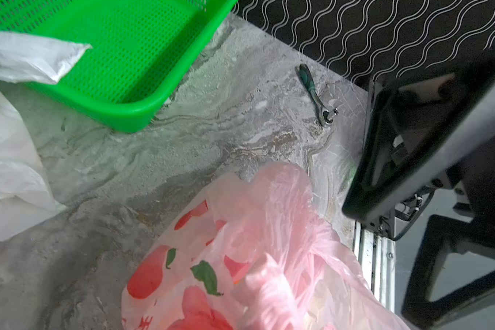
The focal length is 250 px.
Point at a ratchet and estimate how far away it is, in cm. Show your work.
Position in the image: (317, 94)
Endpoints: (304, 64), (331, 124)
Span in pixels = √((331 - 304)² + (124 - 64)²) = 66 px
Real span ≈ 14.4 cm
Distance = focal length × real span / span in pixels = 250 × 14.4 / 66 = 54.5 cm
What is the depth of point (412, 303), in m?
0.133
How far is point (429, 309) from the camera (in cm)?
12.5
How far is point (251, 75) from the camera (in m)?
0.517
